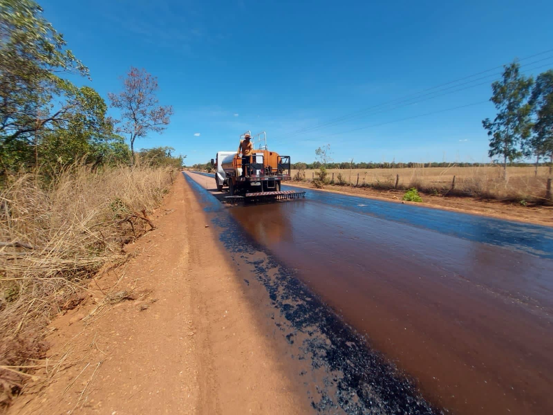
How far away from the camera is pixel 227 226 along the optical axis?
6.86 meters

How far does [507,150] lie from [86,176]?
890 inches

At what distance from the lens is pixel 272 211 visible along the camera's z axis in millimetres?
8938

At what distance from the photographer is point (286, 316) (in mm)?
2656

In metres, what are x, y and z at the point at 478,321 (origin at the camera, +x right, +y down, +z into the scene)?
(2.44, 1.38, 2.47)

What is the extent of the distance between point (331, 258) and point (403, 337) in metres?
1.98

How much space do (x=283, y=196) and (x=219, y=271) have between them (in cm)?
831

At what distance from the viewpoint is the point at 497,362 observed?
195 centimetres

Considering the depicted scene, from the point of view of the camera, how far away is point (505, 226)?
21.2ft

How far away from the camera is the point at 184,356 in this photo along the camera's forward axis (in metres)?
2.07

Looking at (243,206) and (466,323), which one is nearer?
(466,323)

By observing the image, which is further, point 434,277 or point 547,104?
point 547,104

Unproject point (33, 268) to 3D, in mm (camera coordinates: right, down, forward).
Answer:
(-3166, 798, 2658)

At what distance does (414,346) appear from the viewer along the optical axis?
2.16m

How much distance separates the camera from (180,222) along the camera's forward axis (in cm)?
734

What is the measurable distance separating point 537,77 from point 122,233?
2234 centimetres

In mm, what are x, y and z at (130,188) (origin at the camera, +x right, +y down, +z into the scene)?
(-5292, -672, 7426)

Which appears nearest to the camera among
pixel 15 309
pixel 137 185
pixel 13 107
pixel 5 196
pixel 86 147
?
pixel 15 309

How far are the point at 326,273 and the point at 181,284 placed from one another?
8.13 ft

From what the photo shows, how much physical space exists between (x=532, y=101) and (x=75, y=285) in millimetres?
21967

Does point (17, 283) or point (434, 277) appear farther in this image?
point (434, 277)

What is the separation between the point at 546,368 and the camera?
1888mm

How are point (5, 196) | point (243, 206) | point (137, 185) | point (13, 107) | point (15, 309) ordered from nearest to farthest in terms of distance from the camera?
point (15, 309), point (5, 196), point (13, 107), point (137, 185), point (243, 206)
